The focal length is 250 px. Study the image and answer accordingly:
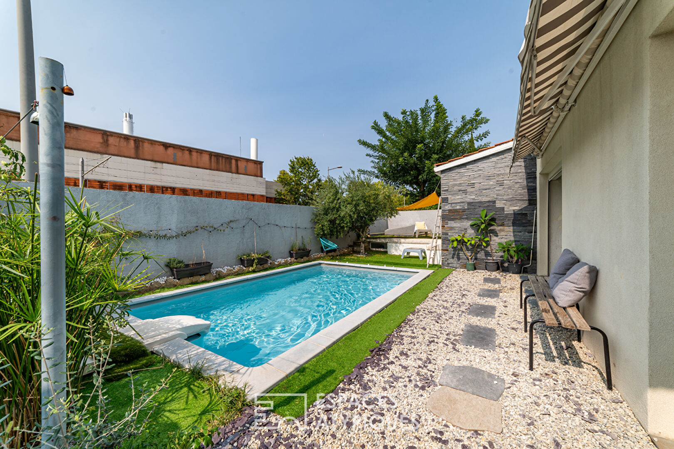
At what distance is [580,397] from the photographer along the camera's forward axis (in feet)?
8.38

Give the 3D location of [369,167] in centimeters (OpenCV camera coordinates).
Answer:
(346, -614, 2697)

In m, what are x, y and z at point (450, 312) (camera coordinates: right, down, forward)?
(2.28, 1.75, 5.03)

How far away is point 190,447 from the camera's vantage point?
6.38ft

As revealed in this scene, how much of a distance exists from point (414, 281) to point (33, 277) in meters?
7.31

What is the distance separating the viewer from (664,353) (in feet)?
6.49

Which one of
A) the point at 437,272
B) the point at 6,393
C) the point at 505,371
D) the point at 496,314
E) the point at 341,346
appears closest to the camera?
the point at 6,393

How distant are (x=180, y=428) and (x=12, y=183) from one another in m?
3.01

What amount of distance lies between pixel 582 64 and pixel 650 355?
3.32 meters

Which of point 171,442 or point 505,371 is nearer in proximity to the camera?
point 171,442

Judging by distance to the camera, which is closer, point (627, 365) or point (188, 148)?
point (627, 365)

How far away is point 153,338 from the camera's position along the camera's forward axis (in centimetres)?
374

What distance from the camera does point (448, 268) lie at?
9797mm

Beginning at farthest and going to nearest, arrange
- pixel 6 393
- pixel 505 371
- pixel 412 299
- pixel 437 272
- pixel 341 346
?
pixel 437 272, pixel 412 299, pixel 341 346, pixel 505 371, pixel 6 393

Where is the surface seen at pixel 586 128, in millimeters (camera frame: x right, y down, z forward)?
(3425, -1321, 3443)

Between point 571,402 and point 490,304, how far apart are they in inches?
123

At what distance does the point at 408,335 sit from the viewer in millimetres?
4027

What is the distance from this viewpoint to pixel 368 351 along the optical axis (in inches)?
138

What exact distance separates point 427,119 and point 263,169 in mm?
16325

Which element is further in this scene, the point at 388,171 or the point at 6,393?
the point at 388,171

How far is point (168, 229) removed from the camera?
8094 mm

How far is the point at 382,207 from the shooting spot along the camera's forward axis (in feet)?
45.9

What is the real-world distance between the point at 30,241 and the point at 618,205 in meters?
5.09
